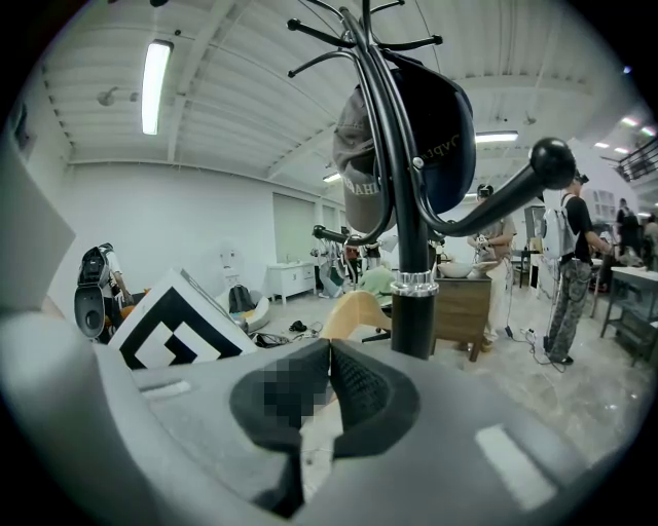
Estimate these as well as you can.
In this picture, how far from the camera is the spot at pixel (422, 189), in centimeters? No need to be exact. Answer in JSON.
Answer:
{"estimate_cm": 13}
Does the spot at pixel (281, 275) or the spot at pixel (361, 164) sit farther from the camera? Answer in JSON.
Answer:
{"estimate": "spot at pixel (281, 275)"}
Which of the spot at pixel (264, 274) or the spot at pixel (229, 218) is the shorter distance from the camera? Answer in JSON.
Answer:
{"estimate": "spot at pixel (229, 218)"}
Estimate the distance that separates the spot at pixel (281, 275) and the spot at pixel (264, 274). [centimeters] No need to be exact. Answer in JSON.
Answer:
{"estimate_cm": 42}
Along the viewing direction, how far away is the spot at pixel (248, 223), in centimeters? No need to be exact. Answer in JSON.
Answer:
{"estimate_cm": 295}
what depth is the spot at pixel (387, 273) at
[centimeters] No need to be exact. Answer in JSON.
Answer:
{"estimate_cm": 163}
Distance of the spot at pixel (248, 223) relative to the spot at pixel (229, 218), in centimeters? No need to be exact. Answer in JSON.
Answer:
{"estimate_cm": 39}
In the actual world, the spot at pixel (361, 164) is how far from the spot at pixel (422, 189), in centimeters? No need to be exact. Answer in JSON.
Answer:
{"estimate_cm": 12}
